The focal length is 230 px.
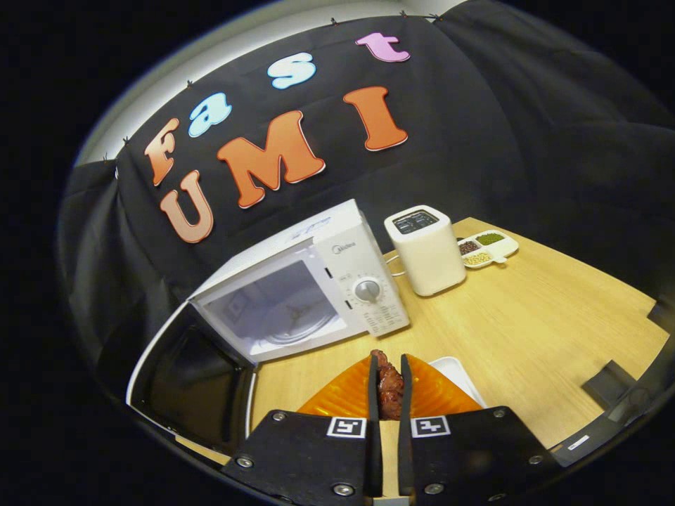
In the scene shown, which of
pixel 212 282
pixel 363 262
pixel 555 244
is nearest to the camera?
pixel 363 262

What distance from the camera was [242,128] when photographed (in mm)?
672

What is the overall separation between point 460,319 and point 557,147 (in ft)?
2.479

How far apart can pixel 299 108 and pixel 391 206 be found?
52.9 centimetres

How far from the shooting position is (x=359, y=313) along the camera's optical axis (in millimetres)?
361

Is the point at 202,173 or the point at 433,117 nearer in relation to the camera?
the point at 433,117

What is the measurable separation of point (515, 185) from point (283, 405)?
105.3 cm

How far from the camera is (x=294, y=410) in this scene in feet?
0.998

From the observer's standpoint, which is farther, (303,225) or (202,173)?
(202,173)

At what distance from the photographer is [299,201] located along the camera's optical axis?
773mm

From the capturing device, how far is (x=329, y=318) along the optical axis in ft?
1.488

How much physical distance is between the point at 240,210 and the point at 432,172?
70.2 centimetres

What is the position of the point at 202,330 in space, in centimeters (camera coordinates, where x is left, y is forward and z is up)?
(29.0, 39.3, -17.4)

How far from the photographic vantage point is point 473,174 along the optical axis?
684mm

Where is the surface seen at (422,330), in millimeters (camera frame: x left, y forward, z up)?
(-144, 359, -156)

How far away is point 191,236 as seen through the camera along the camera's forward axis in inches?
33.07

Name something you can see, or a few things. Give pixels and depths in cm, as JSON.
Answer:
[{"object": "white divided dish", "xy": [489, 248], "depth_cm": 44.6}, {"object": "cream toaster", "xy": [425, 249], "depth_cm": 38.4}, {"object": "white microwave", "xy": [303, 284], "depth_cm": 62.2}, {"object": "table", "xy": [549, 330], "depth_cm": 20.1}]

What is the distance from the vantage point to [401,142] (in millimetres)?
678
